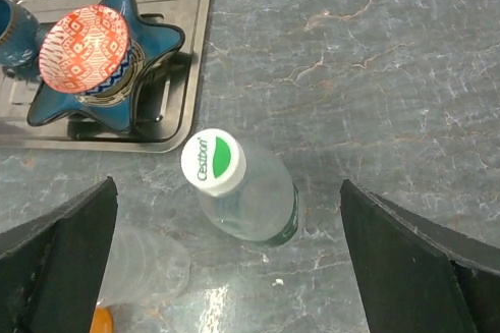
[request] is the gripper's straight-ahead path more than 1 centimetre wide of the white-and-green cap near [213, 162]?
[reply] yep
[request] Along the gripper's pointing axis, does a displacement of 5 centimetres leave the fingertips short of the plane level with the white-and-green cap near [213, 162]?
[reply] nope
